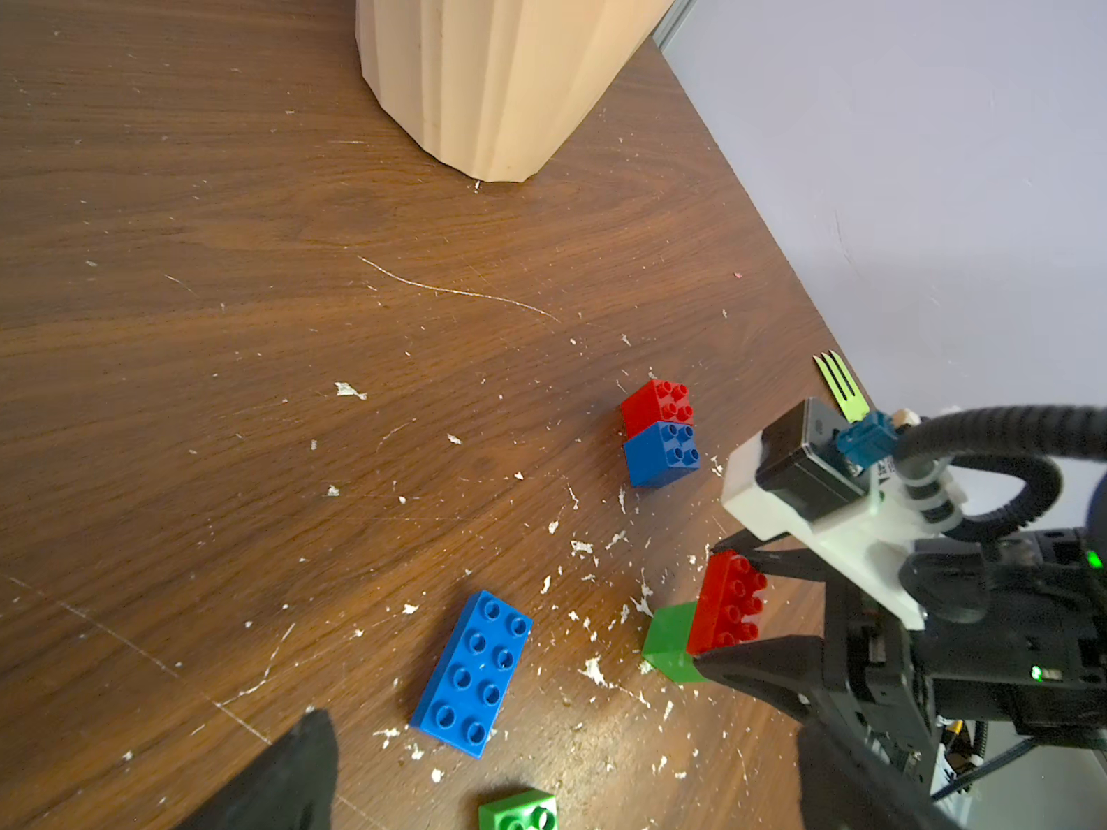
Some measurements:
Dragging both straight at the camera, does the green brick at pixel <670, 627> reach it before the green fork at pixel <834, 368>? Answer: Yes
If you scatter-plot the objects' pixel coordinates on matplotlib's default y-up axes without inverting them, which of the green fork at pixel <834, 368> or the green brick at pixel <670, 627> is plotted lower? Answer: The green fork
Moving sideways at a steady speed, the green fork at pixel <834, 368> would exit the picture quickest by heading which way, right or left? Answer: Right
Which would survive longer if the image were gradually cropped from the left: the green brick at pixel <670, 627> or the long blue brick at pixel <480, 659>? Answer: The green brick
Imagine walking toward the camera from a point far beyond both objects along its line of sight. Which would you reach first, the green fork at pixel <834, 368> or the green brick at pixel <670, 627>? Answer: The green fork
